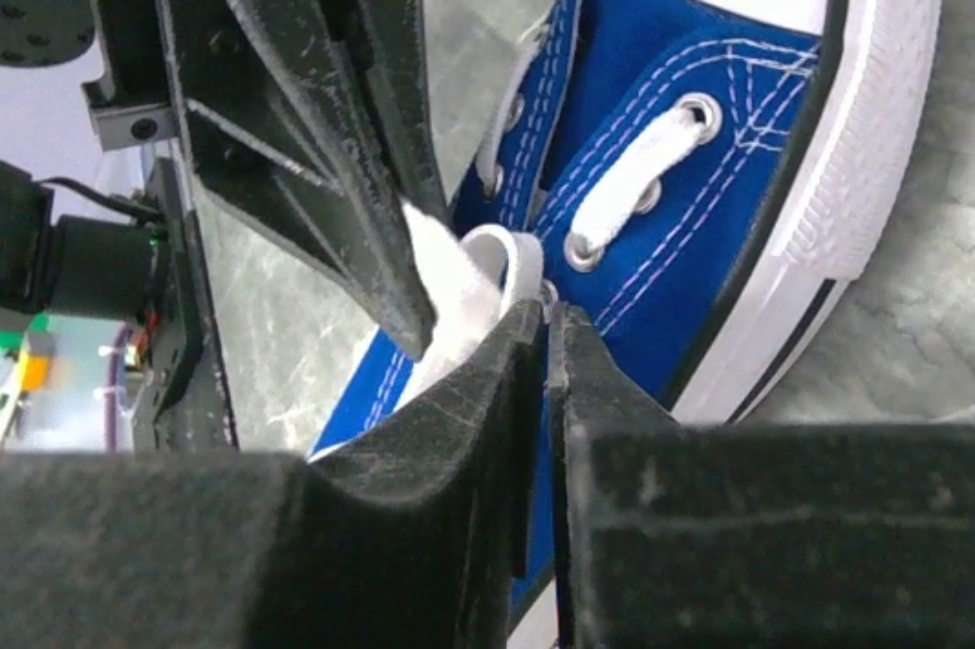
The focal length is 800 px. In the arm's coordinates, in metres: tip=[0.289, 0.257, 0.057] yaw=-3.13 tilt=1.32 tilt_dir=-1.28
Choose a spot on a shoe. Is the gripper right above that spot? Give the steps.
Shoe: pixel (690, 163)
Going straight down, the gripper lands at: (713, 352)
Offset right in the picture ≈ 0.027 m (measured in the arm's xy plane; from this camera angle, the point appears left of the landing spot)
Offset up in the picture ≈ 0.027 m
Picture right, in the arm's axes = (cos(yaw), sin(yaw)) = (cos(-3.13), sin(-3.13)) = (-1.000, -0.012)
Picture up, in the arm's axes = (-sin(yaw), cos(yaw)) = (0.012, -1.000)
Move = offset right * picture right + offset up * picture up = 0.027 * (-1.000, -0.012) + 0.027 * (0.012, -1.000) = (-0.027, -0.027) m
New position = tip + move = (0.289, 0.257) + (-0.027, -0.027) = (0.262, 0.230) m
Length of the move = sqrt((-0.027)^2 + (-0.027)^2) = 0.038 m
Lined up (within 0.02 m)? 0.038 >= 0.02, so no
